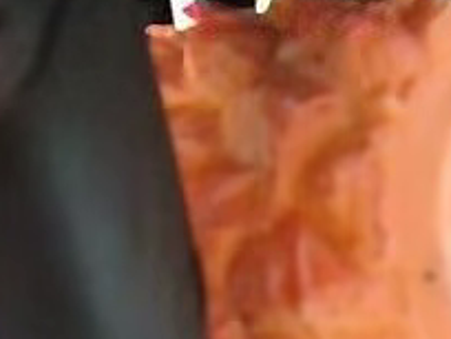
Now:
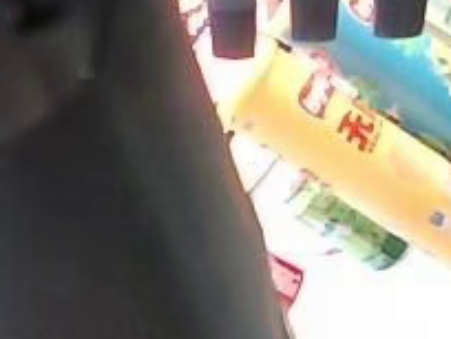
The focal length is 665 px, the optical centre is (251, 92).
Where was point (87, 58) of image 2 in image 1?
on the gripper
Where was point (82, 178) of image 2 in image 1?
on the gripper
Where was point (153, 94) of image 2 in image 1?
on the gripper
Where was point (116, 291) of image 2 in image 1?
on the gripper
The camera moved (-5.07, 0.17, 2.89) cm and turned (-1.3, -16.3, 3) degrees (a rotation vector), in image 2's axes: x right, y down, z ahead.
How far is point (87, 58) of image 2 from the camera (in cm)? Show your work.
In image 1: it moves with the camera, so can't triangulate
Estimated depth ≈ 6.1 cm
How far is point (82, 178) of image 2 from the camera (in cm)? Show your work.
In image 1: it moves with the camera, so can't triangulate
Estimated depth ≈ 6.5 cm
